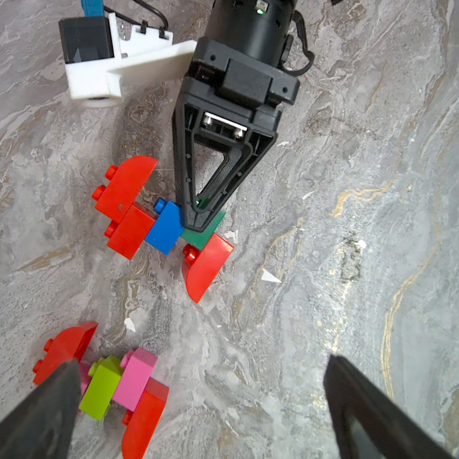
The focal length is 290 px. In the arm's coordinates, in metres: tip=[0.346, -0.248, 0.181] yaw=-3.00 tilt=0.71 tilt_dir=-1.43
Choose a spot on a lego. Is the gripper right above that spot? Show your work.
Lego: pixel (164, 228)
Going straight down, the gripper lands at: (203, 317)
Error right in the picture ≈ -0.027 m
Error up in the picture ≈ 0.062 m
Picture right, in the arm's axes = (cos(yaw), sin(yaw)) = (cos(-3.00), sin(-3.00)) = (-0.990, -0.141)
Picture up, in the arm's axes = (-sin(yaw), cos(yaw)) = (0.141, -0.990)
Move = error right · picture right + error up · picture up = -0.027 · (-0.990, -0.141) + 0.062 · (0.141, -0.990) = (0.035, -0.058) m
Goal = tip + move = (0.346, -0.248) + (0.035, -0.058) = (0.381, -0.306) m
Distance to move = √(0.035² + (-0.058)²) = 0.068 m
Lined up (within 0.02 m)? 0.068 ≥ 0.02, so no
